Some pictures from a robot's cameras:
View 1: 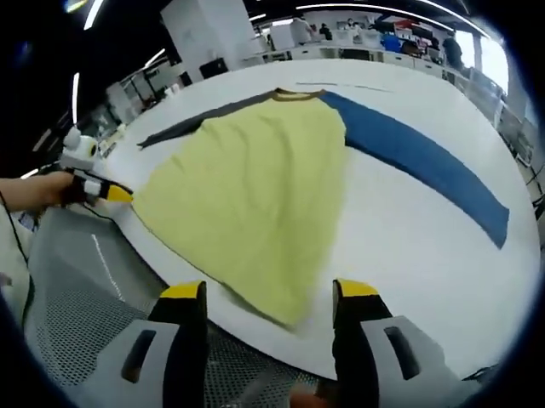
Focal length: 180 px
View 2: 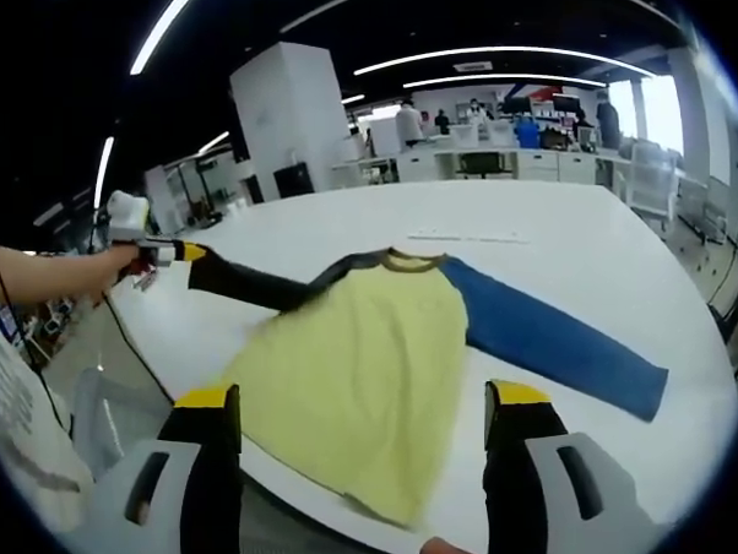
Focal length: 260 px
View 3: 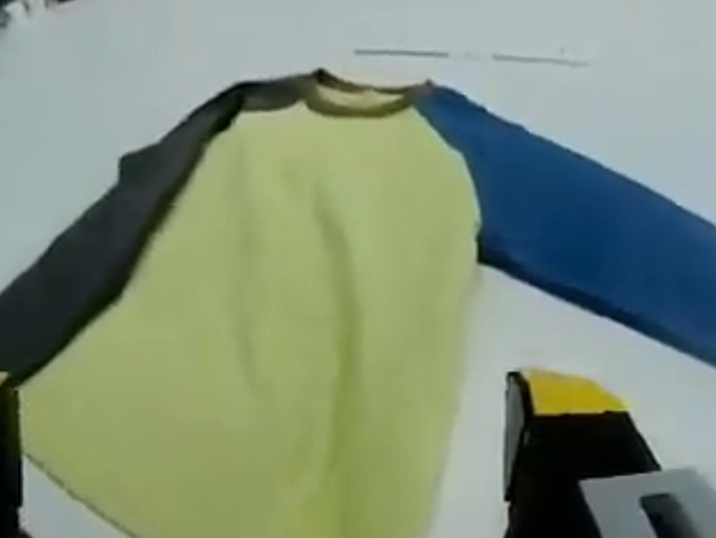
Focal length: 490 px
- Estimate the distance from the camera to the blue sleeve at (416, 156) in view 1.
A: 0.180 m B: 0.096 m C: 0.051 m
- A
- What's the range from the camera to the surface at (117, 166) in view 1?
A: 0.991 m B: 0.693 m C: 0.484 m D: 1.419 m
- C
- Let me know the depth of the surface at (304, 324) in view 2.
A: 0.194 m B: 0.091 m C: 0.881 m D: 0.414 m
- D
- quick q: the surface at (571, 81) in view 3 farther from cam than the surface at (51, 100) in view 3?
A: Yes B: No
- B
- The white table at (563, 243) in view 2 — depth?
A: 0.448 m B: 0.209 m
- A
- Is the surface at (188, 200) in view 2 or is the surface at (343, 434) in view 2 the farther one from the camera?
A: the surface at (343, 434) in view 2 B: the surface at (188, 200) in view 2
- B
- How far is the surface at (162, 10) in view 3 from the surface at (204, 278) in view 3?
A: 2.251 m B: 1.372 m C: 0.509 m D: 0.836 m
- D
